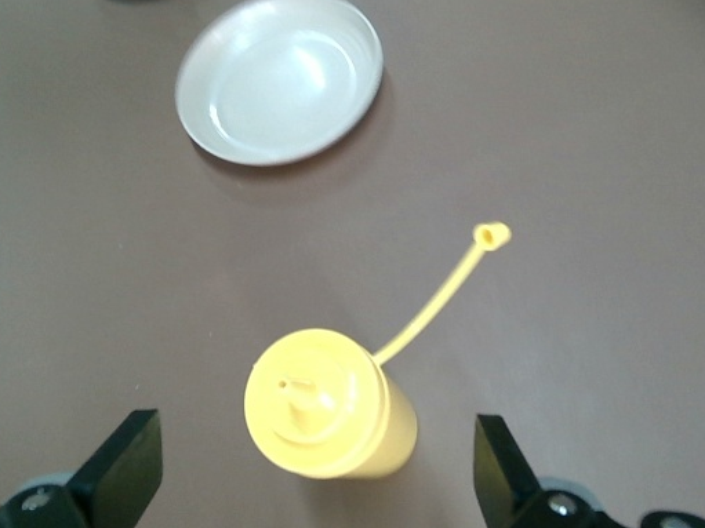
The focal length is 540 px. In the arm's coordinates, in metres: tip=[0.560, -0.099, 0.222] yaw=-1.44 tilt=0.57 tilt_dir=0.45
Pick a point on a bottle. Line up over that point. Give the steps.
Bottle: pixel (320, 407)
Going straight down, the gripper lands at: (359, 437)
Offset right in the picture: about -0.015 m
Offset up in the picture: about 0.011 m
Picture right, in the arm's axes = (cos(yaw), sin(yaw)) = (cos(-1.44), sin(-1.44)) = (0.130, -0.991)
Picture up, in the arm's axes = (-sin(yaw), cos(yaw)) = (0.991, 0.130)
Move = offset right * picture right + offset up * picture up = -0.015 * (0.130, -0.991) + 0.011 * (0.991, 0.130) = (0.009, 0.016) m
New position = tip + move = (0.560, -0.099) + (0.009, 0.016) = (0.569, -0.083) m
Length of the move = sqrt(0.009^2 + 0.016^2) = 0.018 m
Lined up before the move (within 0.02 m)? 0.018 < 0.02, so yes
